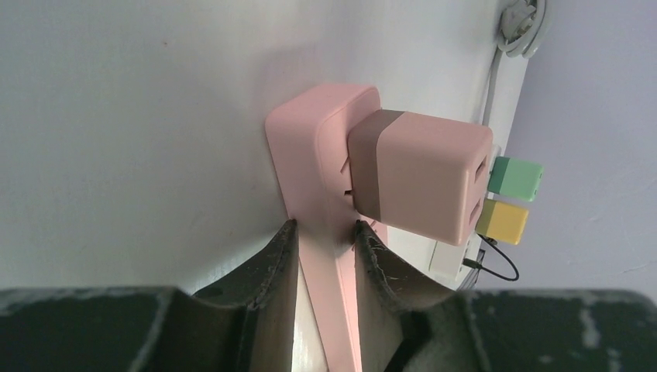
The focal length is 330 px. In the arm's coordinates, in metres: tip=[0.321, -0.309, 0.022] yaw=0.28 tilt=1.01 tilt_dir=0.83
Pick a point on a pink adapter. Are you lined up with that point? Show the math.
Pink adapter: pixel (404, 177)
Spot straight below the gripper: (300, 216)
Error right in the picture ≈ 0.000 m
Error up in the picture ≈ 0.032 m
Picture right, in the arm's axes = (cos(yaw), sin(yaw)) = (cos(0.28), sin(0.28)) = (0.961, 0.276)
Picture up, in the arm's axes = (-sin(yaw), cos(yaw)) = (-0.276, 0.961)
Move = error right × picture right + error up × picture up = 0.000 × (0.961, 0.276) + 0.032 × (-0.276, 0.961) = (-0.009, 0.031) m
New position = tip + move = (0.321, -0.309) + (-0.009, 0.031) = (0.312, -0.278) m
Distance to move = √((-0.009)² + 0.031²) = 0.032 m
Lined up (within 0.02 m)? 0.032 ≥ 0.02, so no
